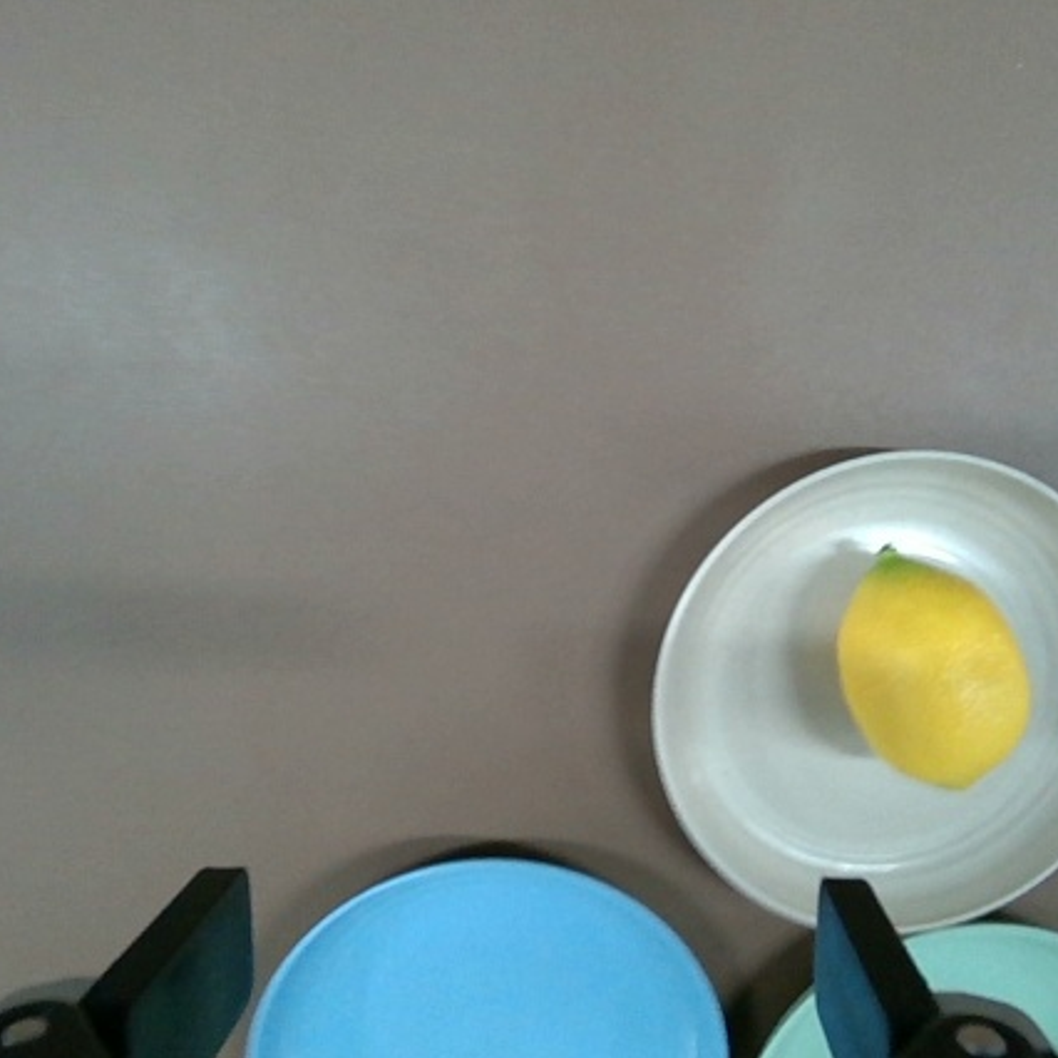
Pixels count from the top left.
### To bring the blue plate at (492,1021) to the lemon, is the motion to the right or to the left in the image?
right

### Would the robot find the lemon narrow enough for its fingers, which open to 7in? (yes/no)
yes

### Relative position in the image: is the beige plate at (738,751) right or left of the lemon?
left

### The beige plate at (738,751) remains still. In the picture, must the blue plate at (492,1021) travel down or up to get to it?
up

